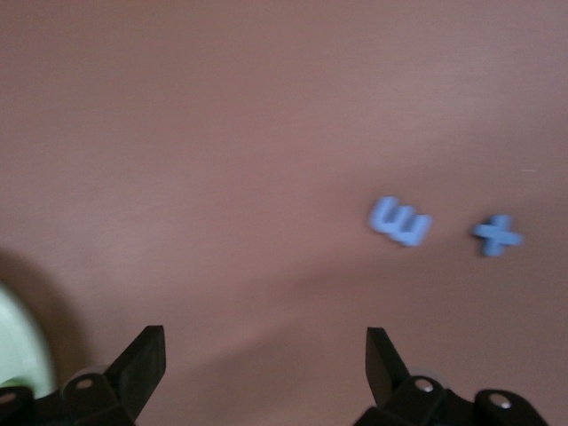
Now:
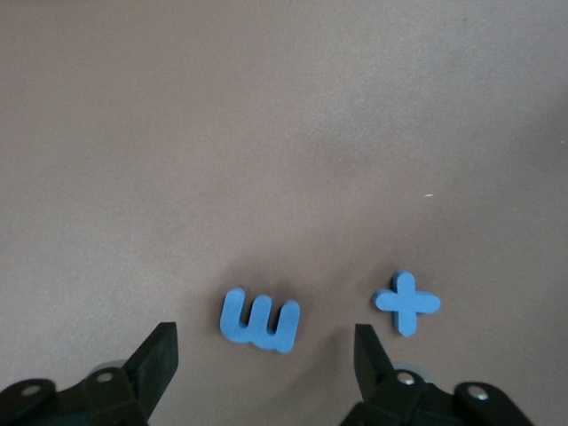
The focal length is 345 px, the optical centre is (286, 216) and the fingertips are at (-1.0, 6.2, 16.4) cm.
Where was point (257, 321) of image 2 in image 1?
[396, 220]
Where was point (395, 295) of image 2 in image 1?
[491, 228]
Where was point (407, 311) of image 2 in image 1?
[498, 240]
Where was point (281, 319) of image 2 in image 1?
[415, 224]
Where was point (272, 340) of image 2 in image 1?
[405, 235]
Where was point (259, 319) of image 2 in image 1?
[399, 220]
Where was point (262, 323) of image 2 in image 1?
[400, 222]
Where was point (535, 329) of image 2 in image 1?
out of view
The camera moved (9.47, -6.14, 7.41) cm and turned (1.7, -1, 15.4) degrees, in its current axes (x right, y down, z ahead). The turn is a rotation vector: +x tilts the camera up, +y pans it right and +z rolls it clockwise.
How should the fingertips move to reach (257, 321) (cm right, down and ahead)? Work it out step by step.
Match in image 1: (396, 220)
Lens distortion: small
Corrected for the turn = (396, 220) rotated by (-1.7, 1, -15.4) degrees = (401, 200)
Shift in x = 401 - 257 = 144 px
Pixels from centre = 401 - 286 = 115 px
Depth = (focal length · move right - pixels from centre · move ahead) / shift = (345 · 9.47 - 115 · 7.41) / 144 = (3267.15 - 852.15) / 144 = 2415 / 144 = 16.8 cm
Right of the camera = (x - centre x) · depth / focal length = (257 - 286) · 16.8 / 345 = -1.4 cm
Down from the camera = (y - centre y) · depth / focal length = (321 - 216) · 16.8 / 345 = 5.1 cm
From the fingertips = (right, down, depth) - fingertips = (-1.4, 5.1, 16.8) - (-1.0, 6.2, 16.4) = (-0.4, -1.1, 0.4) cm
Would the fingertips close on that exact spot? maybe
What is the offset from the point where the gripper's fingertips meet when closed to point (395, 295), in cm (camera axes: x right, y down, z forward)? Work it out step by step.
Match in image 1: (491, 228)
Lens distortion: small
Corrected for the turn = (491, 228) rotated by (-1.7, 1, -15.4) degrees = (496, 182)
Shift in y = 182 - 295 = -113 px
Pixels from centre = 182 - 216 = -34 px
Depth = (focal length · move down - pixels from centre · move ahead) / shift = (345 · (-6.14) - (-34) · 7.41) / (-113) = (-2118.3 - (-251.94)) / (-113) = -1866.36 / (-113) = 16.5 cm
Right of the camera = (x - centre x) · depth / focal length = (395 - 286) · 16.5 / 345 = 5.2 cm
Down from the camera = (y - centre y) · depth / focal length = (295 - 216) · 16.5 / 345 = 3.8 cm
From the fingertips = (right, down, depth) - fingertips = (5.2, 3.8, 16.5) - (-1.0, 6.2, 16.4) = (6.2, -2.4, 0.1) cm
Would the fingertips close on that exact spot? no
